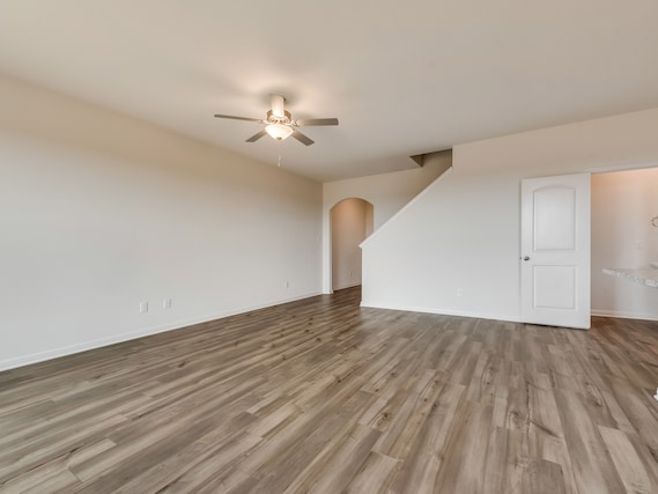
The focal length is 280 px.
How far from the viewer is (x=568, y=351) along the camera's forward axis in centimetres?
281

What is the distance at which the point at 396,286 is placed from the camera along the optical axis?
4881mm

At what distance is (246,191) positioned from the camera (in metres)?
4.95

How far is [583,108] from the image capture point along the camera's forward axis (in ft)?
9.96

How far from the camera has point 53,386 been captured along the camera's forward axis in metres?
2.37

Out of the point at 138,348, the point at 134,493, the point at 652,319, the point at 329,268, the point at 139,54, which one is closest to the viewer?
the point at 134,493

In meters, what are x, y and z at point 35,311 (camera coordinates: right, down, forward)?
(-2.83, 0.63, 2.83)

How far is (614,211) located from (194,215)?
6342 mm

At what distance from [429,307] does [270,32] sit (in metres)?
4.16

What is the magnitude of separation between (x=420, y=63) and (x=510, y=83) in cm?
99

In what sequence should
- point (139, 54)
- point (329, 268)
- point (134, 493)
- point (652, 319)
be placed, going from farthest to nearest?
point (329, 268) → point (652, 319) → point (139, 54) → point (134, 493)

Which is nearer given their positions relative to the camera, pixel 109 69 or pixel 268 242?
pixel 109 69

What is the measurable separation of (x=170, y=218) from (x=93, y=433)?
2716 millimetres

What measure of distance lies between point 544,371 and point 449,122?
9.55ft

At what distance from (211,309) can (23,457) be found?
110 inches

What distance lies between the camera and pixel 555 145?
360 centimetres

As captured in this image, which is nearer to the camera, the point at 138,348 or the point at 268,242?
the point at 138,348

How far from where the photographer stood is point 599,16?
5.89 feet

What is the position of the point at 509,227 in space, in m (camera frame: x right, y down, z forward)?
(2.63, -0.28, 3.91)

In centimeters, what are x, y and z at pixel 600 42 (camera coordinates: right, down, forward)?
(208, -156, 202)

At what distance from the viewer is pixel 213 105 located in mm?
3126

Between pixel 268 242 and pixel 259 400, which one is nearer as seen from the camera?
pixel 259 400

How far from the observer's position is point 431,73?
2.46 meters
